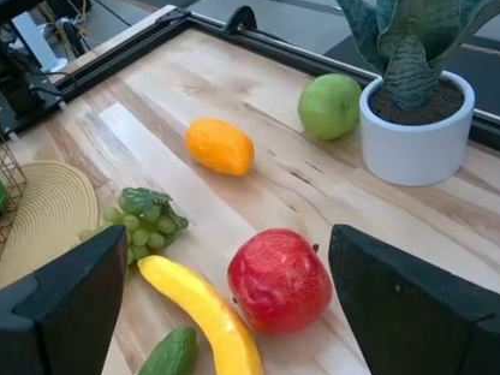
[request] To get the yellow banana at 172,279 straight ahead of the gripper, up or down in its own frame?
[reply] Down.
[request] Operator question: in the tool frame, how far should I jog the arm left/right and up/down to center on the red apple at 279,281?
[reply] Right 5.1 centimetres, down 11.5 centimetres.
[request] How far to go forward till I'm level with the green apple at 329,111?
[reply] 32.6 centimetres.
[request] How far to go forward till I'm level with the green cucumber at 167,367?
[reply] 13.8 centimetres.
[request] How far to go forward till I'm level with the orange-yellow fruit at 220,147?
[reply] 33.4 centimetres.
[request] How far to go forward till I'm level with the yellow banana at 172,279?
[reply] 20.6 centimetres.
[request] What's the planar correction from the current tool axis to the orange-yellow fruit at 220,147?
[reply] Right 1.9 centimetres, down 7.0 centimetres.
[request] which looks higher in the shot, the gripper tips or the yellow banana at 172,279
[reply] The gripper tips.
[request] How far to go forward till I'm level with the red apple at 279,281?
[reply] 14.1 centimetres.
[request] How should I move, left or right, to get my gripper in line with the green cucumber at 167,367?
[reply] Left.
